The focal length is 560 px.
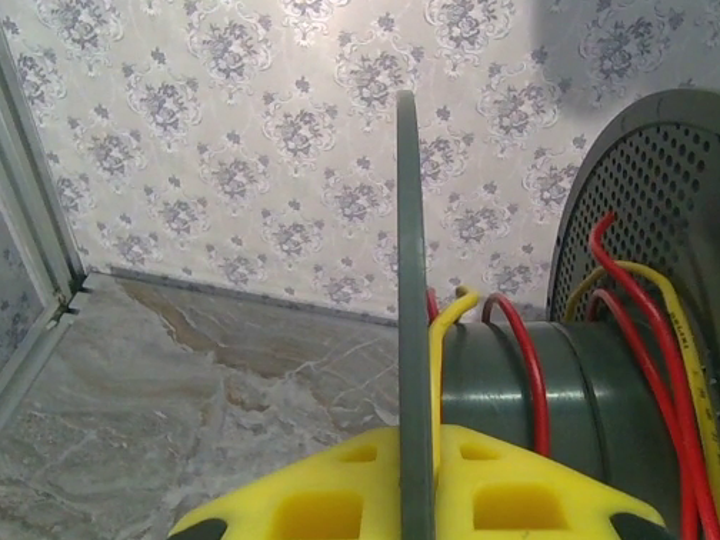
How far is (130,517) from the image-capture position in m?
0.485

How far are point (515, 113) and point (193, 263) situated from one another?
38.2 centimetres

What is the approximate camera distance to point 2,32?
454 millimetres

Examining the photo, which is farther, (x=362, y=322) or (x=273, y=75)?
(x=362, y=322)

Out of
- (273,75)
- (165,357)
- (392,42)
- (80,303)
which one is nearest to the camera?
(392,42)

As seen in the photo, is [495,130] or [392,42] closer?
[392,42]

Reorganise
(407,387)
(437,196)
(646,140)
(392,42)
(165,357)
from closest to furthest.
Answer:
(407,387) < (646,140) < (392,42) < (437,196) < (165,357)

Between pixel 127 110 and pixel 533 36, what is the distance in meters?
0.344

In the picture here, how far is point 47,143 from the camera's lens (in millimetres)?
536

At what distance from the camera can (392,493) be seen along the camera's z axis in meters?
0.070

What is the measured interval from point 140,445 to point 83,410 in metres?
0.066

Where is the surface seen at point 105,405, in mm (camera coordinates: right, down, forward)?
(-237, 126, 546)

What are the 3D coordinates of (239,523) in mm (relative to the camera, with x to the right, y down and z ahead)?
(-14, 29, 66)

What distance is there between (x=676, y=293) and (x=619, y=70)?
1.084 feet

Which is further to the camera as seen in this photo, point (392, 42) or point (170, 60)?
point (170, 60)

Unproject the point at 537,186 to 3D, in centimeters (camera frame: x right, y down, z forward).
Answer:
(16.0, -7.5, 49.0)

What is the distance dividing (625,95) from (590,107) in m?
0.027

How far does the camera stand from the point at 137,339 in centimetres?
59.7

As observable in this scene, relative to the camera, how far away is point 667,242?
0.137 m

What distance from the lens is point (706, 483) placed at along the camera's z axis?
113 mm

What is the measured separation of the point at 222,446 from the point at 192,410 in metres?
0.048

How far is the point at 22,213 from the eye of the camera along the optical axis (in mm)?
568

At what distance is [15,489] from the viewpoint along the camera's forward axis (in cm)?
49.1
